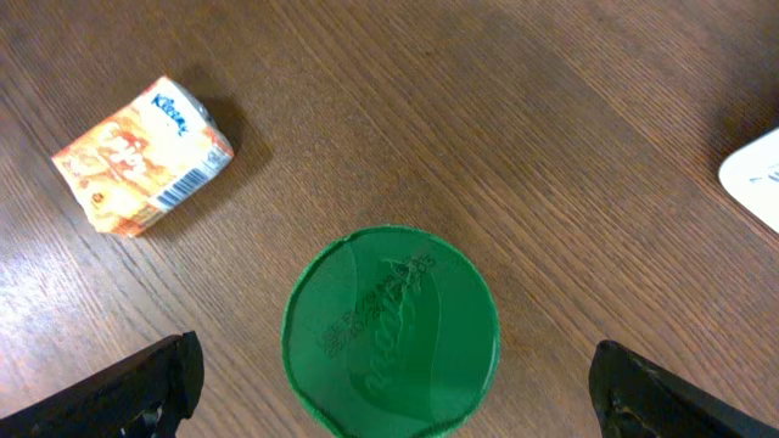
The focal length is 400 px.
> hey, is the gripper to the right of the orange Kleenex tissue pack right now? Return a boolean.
True
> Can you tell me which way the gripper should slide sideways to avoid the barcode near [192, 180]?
Right.
